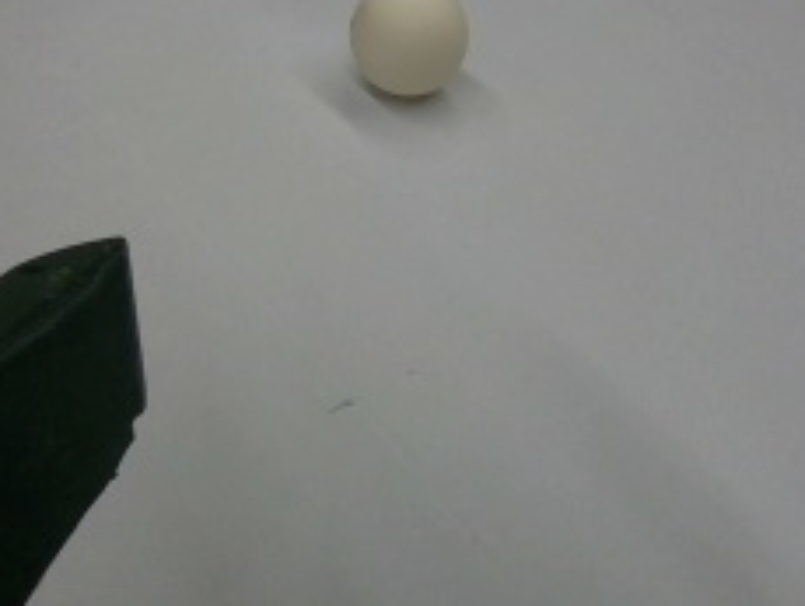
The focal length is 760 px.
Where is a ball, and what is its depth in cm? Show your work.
Position in the image: (407, 33)
Edge pixels: (351, 38), (467, 38)
Apparent span = 467 - 351 = 116 px
True span ≈ 3.7 cm
Depth = focal length × true span / apparent span = 760 × 3.7 / 116 = 24.2 cm
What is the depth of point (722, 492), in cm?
17.6
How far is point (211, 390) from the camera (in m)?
0.171
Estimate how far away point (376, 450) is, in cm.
16.8
